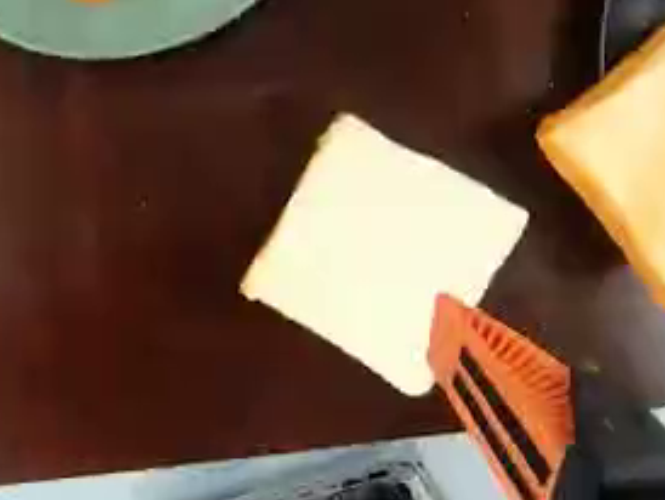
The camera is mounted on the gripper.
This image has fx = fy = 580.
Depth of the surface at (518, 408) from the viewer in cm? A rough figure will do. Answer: 15 cm
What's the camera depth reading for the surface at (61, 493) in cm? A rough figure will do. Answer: 106 cm
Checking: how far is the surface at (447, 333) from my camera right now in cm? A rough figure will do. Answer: 19 cm
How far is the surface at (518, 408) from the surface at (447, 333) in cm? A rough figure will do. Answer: 4 cm
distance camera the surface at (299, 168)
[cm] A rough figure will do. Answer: 32 cm
